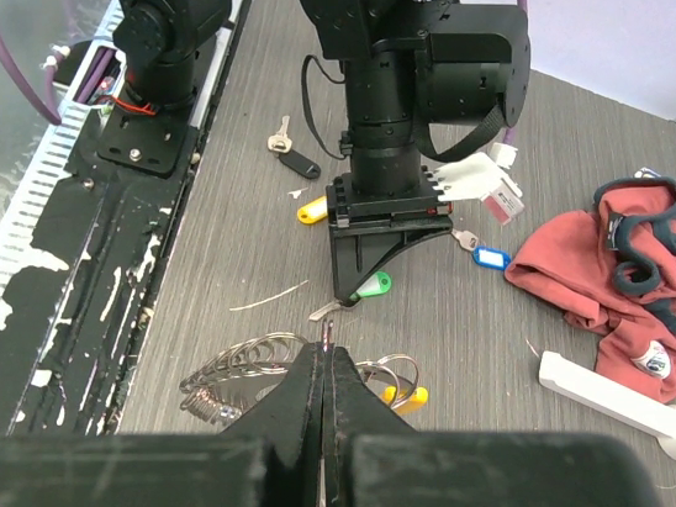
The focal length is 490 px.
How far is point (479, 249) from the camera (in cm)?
52.6
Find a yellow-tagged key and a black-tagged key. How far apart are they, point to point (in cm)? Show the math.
Yellow-tagged key: at (311, 212), depth: about 47.9 cm
Black-tagged key: at (292, 159), depth: about 50.3 cm
Difference in the image plane: about 6.3 cm
Depth difference = 50.3 - 47.9 = 2.4 cm
Total distance = sqrt(difference in the image plane^2 + depth difference^2) = sqrt(6.3^2 + 2.4^2) = 6.7 cm
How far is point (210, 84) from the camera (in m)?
0.513
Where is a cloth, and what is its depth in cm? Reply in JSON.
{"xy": [638, 274], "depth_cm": 51.2}
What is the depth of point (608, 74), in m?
0.736
